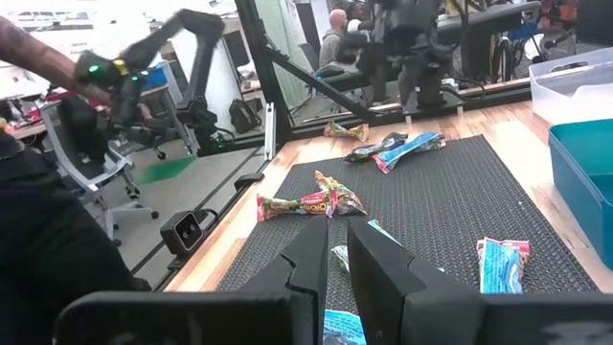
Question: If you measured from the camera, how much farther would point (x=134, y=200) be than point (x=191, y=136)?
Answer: 2.28 m

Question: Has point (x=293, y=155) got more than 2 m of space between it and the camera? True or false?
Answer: false

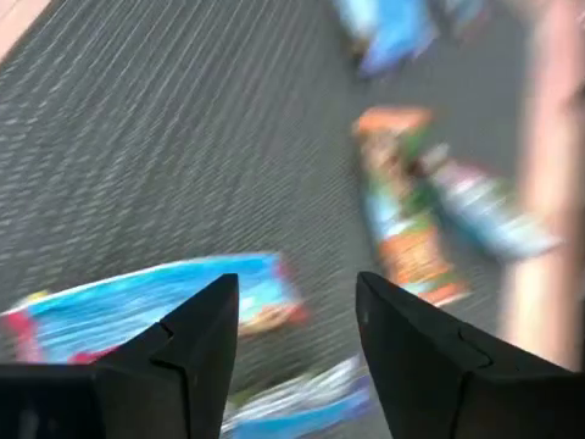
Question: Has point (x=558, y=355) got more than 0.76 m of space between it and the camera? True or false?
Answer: false

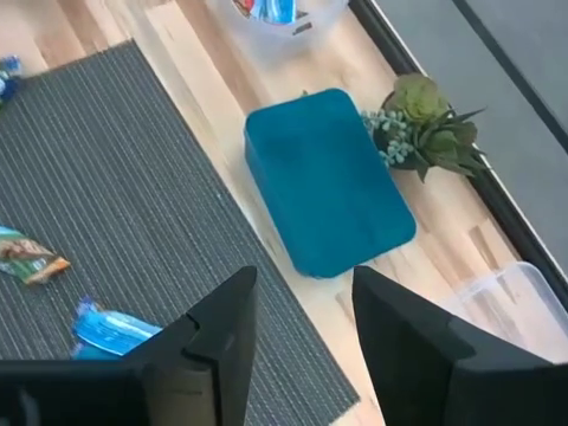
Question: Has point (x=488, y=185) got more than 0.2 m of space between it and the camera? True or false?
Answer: true

